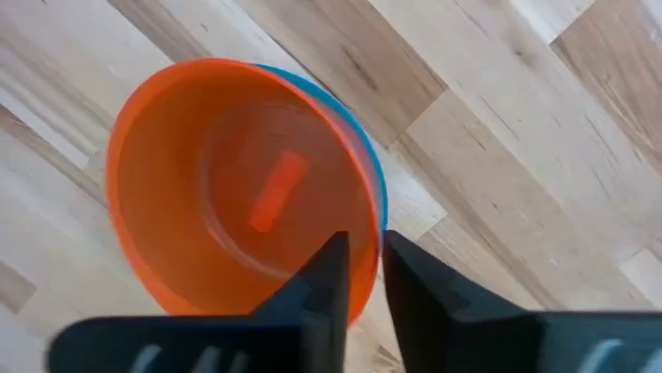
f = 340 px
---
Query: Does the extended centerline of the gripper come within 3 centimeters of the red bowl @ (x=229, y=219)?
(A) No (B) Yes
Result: A
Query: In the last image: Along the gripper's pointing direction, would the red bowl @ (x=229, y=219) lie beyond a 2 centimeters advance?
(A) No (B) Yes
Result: B
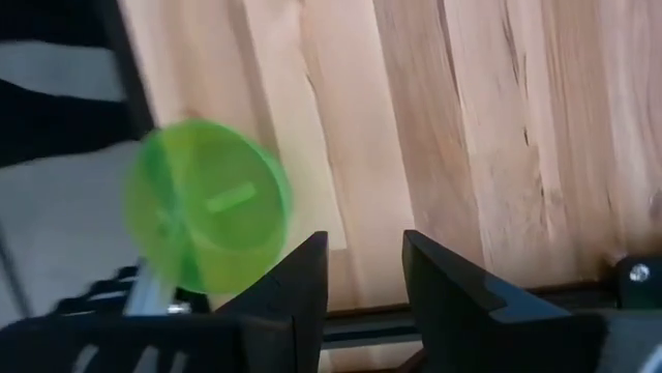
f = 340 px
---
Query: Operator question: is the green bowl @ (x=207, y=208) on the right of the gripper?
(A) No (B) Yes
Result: A
